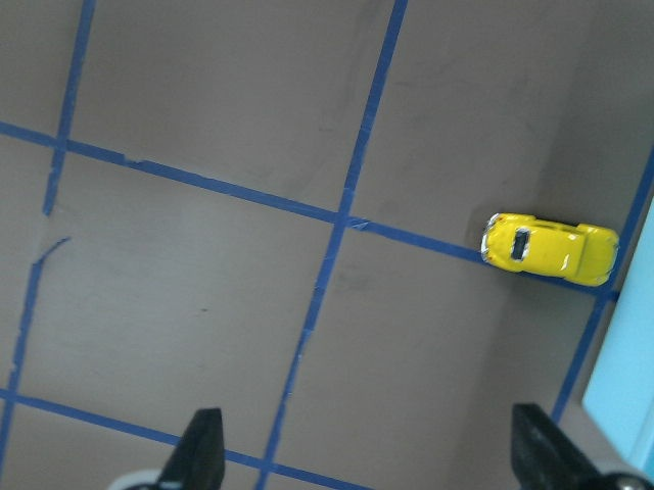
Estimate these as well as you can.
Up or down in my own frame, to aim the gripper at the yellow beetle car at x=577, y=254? It's up.
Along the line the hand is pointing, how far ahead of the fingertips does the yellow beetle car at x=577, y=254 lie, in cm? 21.4cm along the approach axis.
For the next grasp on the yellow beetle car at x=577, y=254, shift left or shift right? Right, judging by the image.
